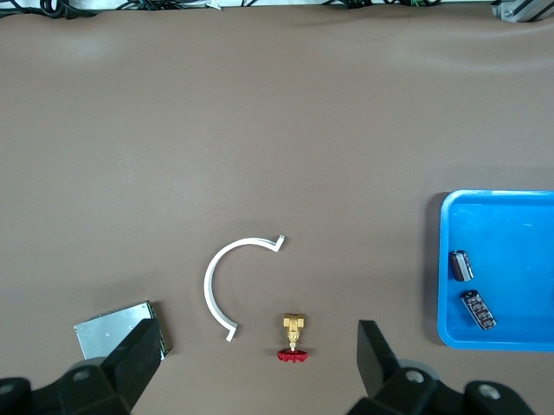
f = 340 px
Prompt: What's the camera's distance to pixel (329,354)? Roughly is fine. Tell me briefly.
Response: I'd say 58 centimetres.

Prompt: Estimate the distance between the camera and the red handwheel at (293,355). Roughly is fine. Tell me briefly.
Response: About 55 centimetres from the camera.

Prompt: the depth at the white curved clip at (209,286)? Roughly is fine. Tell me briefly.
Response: Approximately 57 centimetres.

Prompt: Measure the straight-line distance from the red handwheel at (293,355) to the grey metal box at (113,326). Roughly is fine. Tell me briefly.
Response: Around 30 centimetres.

